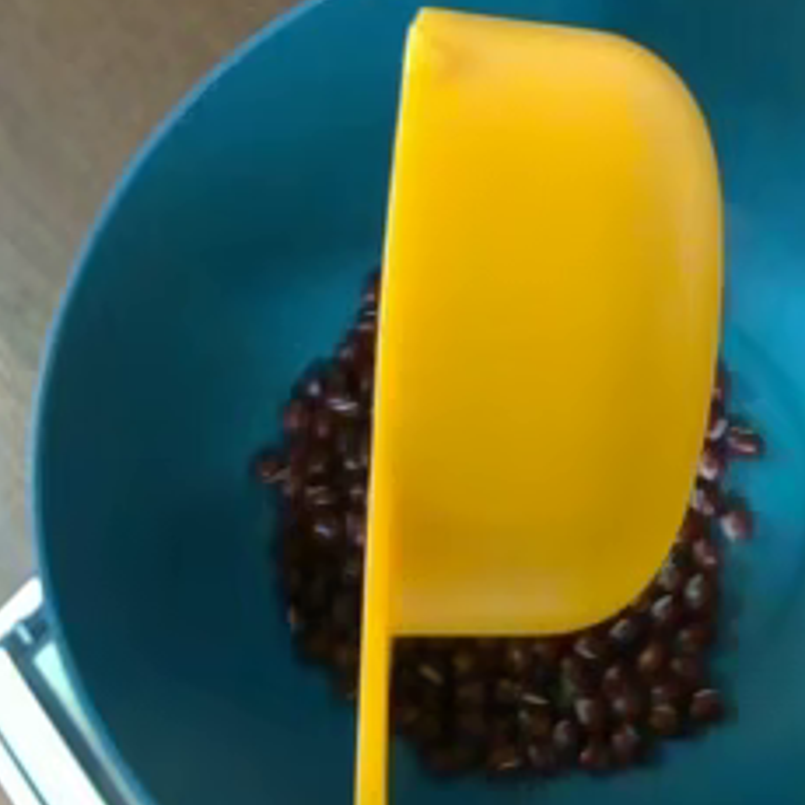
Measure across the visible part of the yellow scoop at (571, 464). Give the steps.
Physical span ~ 3.1 cm
Edge pixels: (372, 448), (690, 474)
Apparent span = sqrt((690 - 372)**2 + (474 - 448)**2) = 319 px
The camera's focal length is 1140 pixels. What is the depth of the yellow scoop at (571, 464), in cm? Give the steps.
Depth = focal length * physical span / apparent span = 1140 * 3.1 / 319 = 11.1 cm
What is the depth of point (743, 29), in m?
0.192
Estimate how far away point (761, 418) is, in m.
0.228
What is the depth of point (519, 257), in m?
0.103
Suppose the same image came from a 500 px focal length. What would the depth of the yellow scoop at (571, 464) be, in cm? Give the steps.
Depth = focal length * physical span / apparent span = 500 * 3.1 / 319 = 4.9 cm
